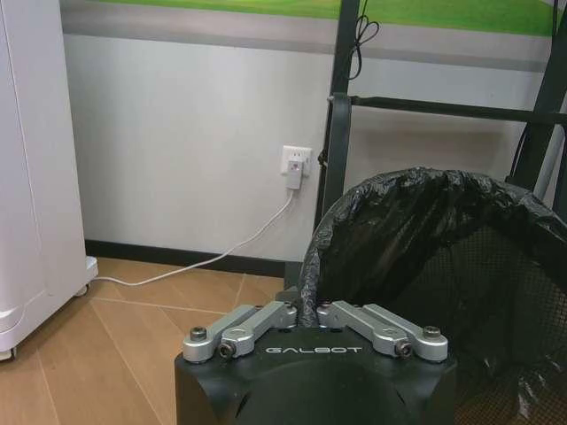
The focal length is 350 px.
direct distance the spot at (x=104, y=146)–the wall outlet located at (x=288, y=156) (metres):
0.578
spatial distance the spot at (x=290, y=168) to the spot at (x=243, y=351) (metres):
0.926
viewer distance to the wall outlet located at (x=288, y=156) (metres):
1.048
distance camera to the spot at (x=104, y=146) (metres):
1.084
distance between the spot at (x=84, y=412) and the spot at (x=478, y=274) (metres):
0.719
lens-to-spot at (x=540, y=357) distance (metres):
0.241
